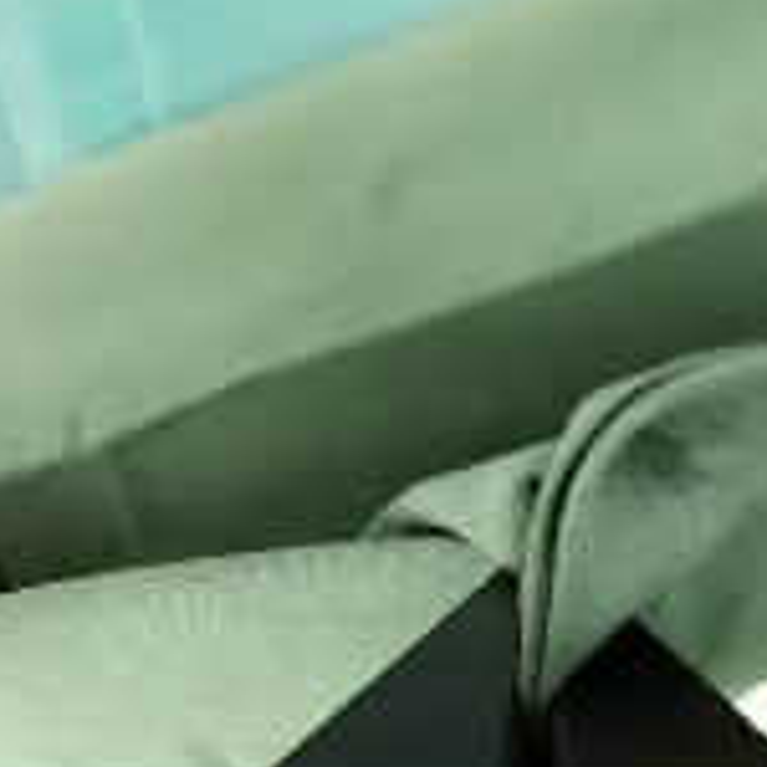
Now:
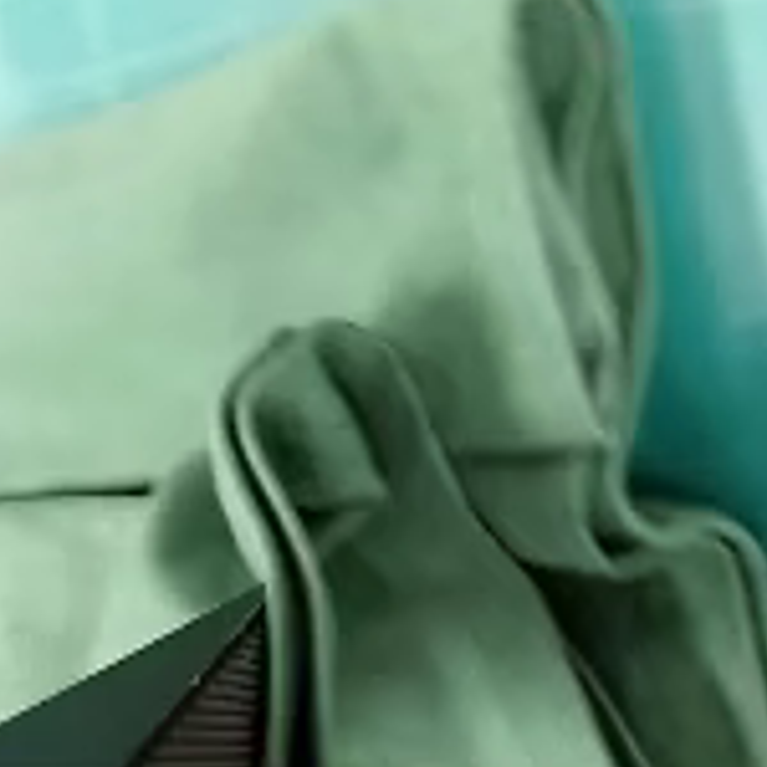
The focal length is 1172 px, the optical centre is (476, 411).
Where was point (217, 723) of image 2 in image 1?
on the gripper
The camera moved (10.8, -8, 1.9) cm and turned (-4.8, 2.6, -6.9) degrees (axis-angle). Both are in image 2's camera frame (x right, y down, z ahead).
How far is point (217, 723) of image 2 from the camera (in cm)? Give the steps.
In image 1: it moves with the camera, so can't triangulate
Depth by eye ≈ 13.3 cm
